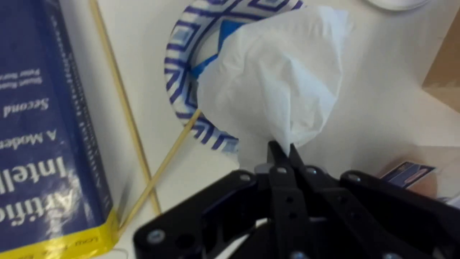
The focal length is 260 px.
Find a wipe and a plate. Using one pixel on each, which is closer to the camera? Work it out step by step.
Wipe: at (270, 82), depth ≈ 14.6 cm
Plate: at (203, 15), depth ≈ 22.1 cm
Depths: 14.6 < 22.1
Closer to the camera: wipe
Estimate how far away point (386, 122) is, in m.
0.314
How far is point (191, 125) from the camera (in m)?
0.225
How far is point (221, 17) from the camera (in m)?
0.238
